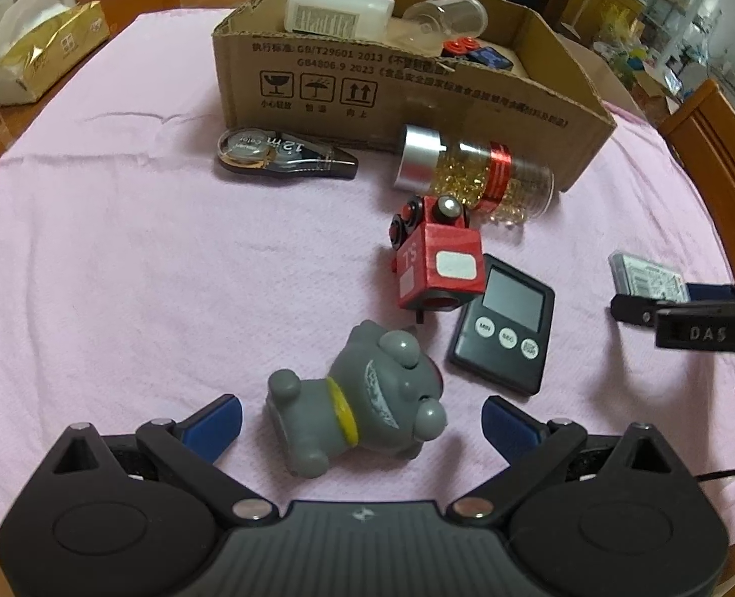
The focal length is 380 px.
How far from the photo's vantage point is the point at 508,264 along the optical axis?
199 millimetres

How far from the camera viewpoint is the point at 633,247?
243 millimetres

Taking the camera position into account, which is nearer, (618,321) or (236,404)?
(236,404)

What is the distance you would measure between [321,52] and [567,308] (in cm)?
20.2

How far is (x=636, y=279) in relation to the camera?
0.223 metres

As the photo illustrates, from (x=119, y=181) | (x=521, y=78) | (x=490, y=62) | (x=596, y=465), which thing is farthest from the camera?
(x=490, y=62)

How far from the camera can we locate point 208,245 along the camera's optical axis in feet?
0.596

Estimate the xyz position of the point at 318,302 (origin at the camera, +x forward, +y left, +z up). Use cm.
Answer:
(17.9, 2.3, -0.2)

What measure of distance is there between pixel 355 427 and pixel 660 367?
0.221 meters

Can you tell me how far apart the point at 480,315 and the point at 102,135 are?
11.10 inches

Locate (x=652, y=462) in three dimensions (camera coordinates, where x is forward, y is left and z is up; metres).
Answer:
(0.068, -0.073, -0.041)

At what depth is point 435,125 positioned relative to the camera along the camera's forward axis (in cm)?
20.5

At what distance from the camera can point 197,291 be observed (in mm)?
170

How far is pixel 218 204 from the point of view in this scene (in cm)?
19.4

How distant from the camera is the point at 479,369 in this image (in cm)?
16.9

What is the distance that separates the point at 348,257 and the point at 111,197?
0.151 metres

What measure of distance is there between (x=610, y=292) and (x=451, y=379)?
0.140 metres

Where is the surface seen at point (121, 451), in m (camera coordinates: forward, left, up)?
(0.077, 0.065, -0.040)

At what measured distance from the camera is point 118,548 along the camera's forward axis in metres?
0.039

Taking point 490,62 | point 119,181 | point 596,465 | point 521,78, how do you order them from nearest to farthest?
point 596,465 < point 521,78 < point 119,181 < point 490,62

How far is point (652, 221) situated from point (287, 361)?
32.9 cm

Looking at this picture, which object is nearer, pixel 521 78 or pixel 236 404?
pixel 236 404

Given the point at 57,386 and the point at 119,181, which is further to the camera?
the point at 119,181
